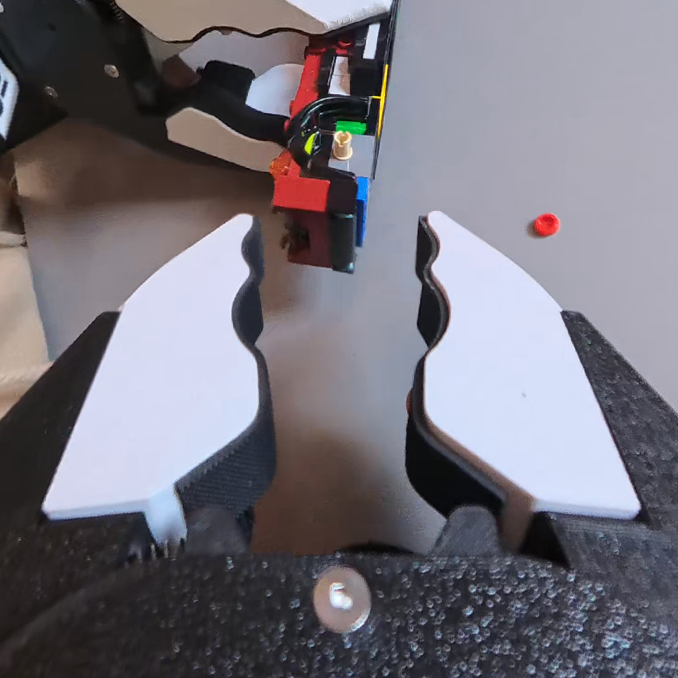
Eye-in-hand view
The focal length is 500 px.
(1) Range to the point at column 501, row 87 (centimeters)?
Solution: approx. 19.5 centimeters
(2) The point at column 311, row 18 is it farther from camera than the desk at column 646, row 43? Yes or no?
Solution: no
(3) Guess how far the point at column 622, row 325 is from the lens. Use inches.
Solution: approx. 6.3 inches
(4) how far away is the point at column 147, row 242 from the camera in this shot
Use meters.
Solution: approx. 0.270 meters
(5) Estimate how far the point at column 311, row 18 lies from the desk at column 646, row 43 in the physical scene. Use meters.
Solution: approx. 0.132 meters
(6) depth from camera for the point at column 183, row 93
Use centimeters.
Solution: approx. 19.4 centimeters
